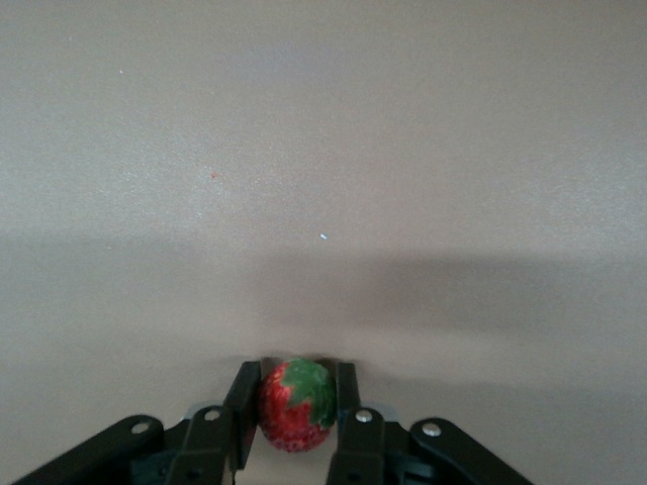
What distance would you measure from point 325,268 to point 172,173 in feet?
0.25

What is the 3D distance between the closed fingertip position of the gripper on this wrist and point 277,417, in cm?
2.9

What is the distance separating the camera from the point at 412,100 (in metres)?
0.16

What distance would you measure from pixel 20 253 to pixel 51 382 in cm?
5.8

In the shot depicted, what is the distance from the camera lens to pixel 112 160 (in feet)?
0.54

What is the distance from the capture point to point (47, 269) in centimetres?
16.9

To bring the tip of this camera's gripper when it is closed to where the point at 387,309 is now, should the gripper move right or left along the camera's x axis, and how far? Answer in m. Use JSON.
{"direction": "right", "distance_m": 0.036}

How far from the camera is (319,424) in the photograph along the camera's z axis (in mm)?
137

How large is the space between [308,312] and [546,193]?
0.11m

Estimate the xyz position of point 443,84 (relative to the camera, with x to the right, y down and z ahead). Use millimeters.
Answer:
(47, -64, 156)

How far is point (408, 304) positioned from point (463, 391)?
0.138ft

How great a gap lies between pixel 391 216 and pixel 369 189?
1.4 cm

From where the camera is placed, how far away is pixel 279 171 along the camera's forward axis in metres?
0.16

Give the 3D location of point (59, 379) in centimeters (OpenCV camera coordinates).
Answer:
(-11.7, 5.9, 16.9)

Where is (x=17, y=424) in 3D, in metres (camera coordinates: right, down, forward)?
(-0.136, 0.080, 0.171)

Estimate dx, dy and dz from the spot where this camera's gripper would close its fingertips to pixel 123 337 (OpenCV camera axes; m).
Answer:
(-0.076, -0.019, 0.003)

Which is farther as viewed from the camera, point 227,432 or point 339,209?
point 339,209

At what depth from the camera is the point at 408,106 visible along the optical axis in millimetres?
157

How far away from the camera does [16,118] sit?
0.17m

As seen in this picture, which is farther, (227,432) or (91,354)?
(91,354)

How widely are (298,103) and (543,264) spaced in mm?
118

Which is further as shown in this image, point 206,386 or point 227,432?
point 206,386

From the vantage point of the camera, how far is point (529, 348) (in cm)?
15.7

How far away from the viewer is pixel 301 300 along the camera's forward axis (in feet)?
0.53

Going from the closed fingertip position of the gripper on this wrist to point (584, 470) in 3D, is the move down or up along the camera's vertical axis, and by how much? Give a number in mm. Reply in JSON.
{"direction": "down", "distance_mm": 32}
